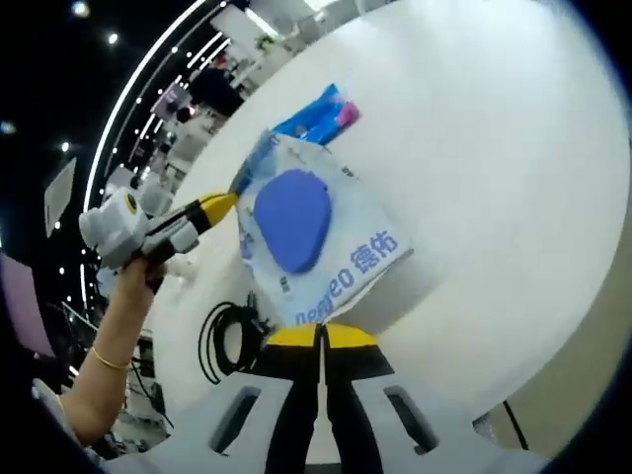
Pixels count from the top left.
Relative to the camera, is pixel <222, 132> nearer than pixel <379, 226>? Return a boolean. False
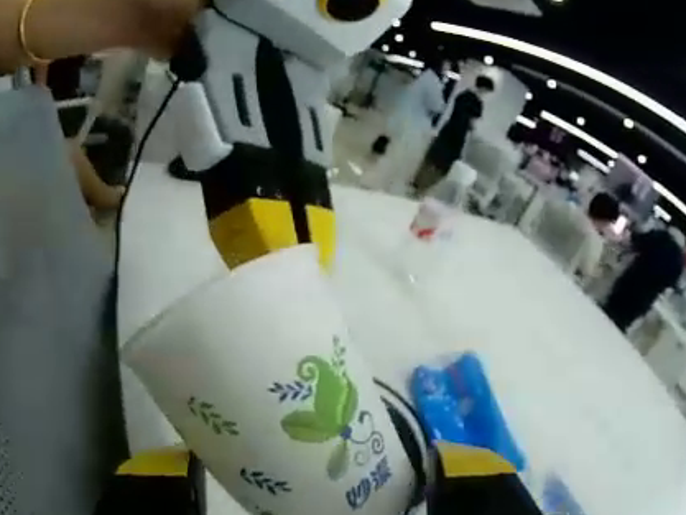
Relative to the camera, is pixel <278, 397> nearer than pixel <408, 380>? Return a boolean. True
